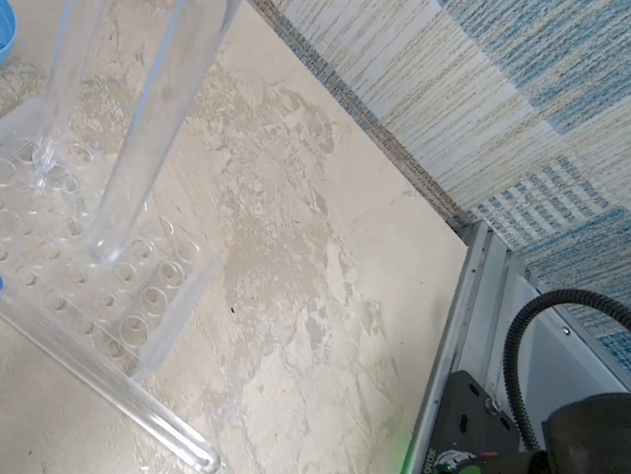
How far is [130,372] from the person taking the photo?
214 millimetres

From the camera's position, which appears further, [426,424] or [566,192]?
[566,192]

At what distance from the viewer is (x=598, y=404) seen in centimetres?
25.4

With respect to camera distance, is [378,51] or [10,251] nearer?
[10,251]

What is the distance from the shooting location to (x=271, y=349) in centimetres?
28.6

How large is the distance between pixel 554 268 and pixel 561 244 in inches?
1.18

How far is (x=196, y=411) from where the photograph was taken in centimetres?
23.1

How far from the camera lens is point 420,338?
0.397m

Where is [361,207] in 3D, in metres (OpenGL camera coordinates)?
(0.035, 0.024, -0.425)

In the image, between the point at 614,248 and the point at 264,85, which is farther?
the point at 614,248

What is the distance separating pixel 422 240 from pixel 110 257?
0.315m

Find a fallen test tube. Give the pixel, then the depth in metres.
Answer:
[90,366], 0.200 metres

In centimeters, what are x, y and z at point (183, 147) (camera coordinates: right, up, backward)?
(-9.8, 6.2, -31.2)

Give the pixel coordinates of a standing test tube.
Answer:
(75, 40)

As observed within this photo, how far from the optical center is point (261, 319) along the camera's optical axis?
29.1 centimetres

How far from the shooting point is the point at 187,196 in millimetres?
295

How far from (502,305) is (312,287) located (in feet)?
0.823

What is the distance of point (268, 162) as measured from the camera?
0.368 m

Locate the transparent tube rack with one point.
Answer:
[62,264]

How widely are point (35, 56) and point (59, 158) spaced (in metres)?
0.078
